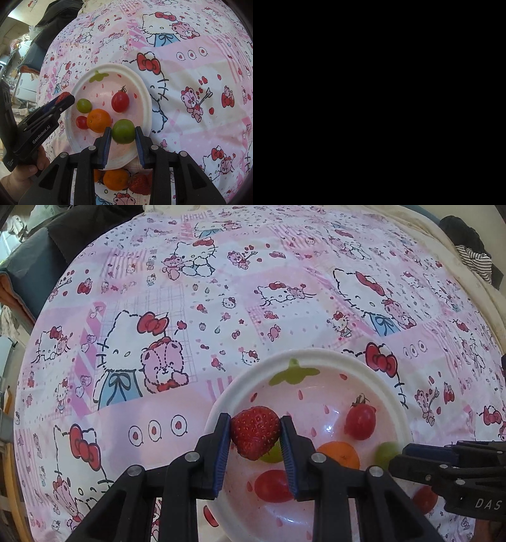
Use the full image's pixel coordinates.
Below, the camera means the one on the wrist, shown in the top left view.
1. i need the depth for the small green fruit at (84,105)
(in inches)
Around 7.4 in
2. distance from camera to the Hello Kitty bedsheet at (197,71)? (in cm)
Around 10.3 cm
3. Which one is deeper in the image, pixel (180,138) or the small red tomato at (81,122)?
The small red tomato at (81,122)
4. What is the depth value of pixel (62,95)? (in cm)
Around 16.2 cm
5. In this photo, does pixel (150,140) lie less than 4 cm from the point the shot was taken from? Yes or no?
No
